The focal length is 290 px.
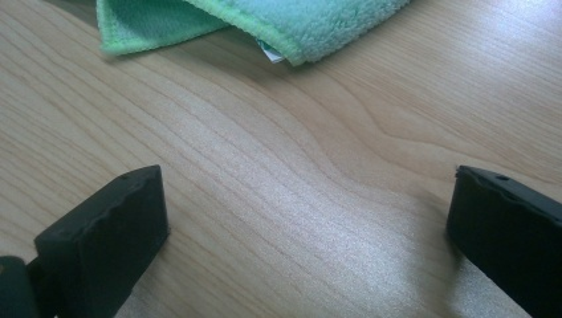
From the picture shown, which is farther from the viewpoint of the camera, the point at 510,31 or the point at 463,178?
the point at 510,31

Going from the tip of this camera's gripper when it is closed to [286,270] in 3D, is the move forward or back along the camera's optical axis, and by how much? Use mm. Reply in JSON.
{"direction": "back", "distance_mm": 22}

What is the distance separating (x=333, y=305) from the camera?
0.282ft

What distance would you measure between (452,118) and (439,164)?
2.3cm

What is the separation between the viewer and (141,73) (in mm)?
127

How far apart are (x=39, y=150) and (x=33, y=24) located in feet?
0.249

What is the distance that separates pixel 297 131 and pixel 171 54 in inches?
2.76

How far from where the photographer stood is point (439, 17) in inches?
5.61

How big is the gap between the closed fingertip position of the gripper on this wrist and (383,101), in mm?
46

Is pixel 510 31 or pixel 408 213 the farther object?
pixel 510 31

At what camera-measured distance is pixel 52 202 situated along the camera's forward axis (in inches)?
3.93

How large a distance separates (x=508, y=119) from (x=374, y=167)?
0.061m

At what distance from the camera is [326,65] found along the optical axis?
0.422 feet

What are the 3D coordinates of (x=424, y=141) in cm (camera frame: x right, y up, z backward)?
(5.6, 0.7, -11.1)

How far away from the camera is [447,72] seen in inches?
4.99

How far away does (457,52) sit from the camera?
0.433ft

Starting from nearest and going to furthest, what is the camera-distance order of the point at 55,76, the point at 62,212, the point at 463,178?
the point at 463,178
the point at 62,212
the point at 55,76

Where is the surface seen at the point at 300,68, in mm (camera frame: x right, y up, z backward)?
(9, 40, -128)

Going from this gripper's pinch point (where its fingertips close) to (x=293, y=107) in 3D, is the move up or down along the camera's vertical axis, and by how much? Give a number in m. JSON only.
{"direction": "up", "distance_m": 0.027}

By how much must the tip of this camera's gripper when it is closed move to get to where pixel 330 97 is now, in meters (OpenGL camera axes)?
(0.012, 0.032, -0.008)

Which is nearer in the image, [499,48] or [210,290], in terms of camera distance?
[210,290]

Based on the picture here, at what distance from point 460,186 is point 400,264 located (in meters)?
0.031

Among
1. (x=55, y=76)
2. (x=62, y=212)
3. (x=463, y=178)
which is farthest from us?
(x=55, y=76)

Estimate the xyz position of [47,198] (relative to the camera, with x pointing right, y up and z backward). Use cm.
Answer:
(-8.2, -1.4, -10.1)

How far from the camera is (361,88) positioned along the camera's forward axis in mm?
123

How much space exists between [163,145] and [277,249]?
0.059m

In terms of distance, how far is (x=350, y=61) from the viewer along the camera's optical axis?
130 millimetres
